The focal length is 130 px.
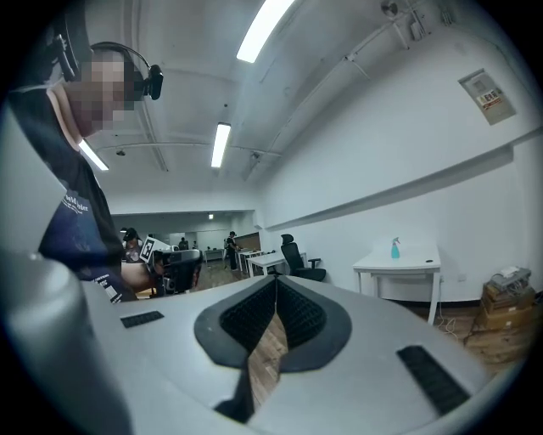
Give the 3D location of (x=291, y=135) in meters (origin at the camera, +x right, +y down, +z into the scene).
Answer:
(0.328, -1.647, 2.398)

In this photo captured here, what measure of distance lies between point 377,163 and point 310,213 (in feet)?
4.321

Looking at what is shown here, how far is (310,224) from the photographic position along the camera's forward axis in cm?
248.7

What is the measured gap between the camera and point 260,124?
2.222 metres

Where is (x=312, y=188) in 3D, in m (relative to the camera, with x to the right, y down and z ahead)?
(0.647, -0.470, 2.164)

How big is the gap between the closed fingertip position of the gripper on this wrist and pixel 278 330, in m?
1.855

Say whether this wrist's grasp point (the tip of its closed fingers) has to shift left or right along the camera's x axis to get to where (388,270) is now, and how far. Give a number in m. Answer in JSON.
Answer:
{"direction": "right", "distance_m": 0.980}

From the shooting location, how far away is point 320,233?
227.0 cm

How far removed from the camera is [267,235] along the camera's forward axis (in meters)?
4.035

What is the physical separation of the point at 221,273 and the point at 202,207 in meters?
2.607

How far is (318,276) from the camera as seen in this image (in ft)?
6.352

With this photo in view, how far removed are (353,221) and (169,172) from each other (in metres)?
4.655

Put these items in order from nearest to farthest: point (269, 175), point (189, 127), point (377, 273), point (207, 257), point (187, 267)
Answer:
point (187, 267) → point (377, 273) → point (189, 127) → point (269, 175) → point (207, 257)

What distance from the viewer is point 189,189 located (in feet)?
10.769

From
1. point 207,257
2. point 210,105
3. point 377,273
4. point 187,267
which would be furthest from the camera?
point 207,257

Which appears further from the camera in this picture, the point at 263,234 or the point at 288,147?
the point at 263,234

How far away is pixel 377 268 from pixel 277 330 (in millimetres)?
1374

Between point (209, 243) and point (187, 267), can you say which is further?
point (209, 243)

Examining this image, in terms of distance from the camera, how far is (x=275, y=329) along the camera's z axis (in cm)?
133.5

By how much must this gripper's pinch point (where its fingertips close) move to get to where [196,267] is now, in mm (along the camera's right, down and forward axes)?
(-180, 70, 156)

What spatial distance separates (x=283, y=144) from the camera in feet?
8.790

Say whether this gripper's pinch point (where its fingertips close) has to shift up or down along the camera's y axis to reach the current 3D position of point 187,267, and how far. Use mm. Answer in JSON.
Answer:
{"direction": "down", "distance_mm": 69}

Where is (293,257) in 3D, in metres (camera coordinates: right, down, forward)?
(0.313, 0.746, 2.211)

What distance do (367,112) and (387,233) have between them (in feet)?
5.141

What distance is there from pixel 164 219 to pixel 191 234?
54.09 inches

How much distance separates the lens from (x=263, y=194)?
390.4cm

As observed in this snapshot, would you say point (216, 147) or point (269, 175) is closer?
point (216, 147)
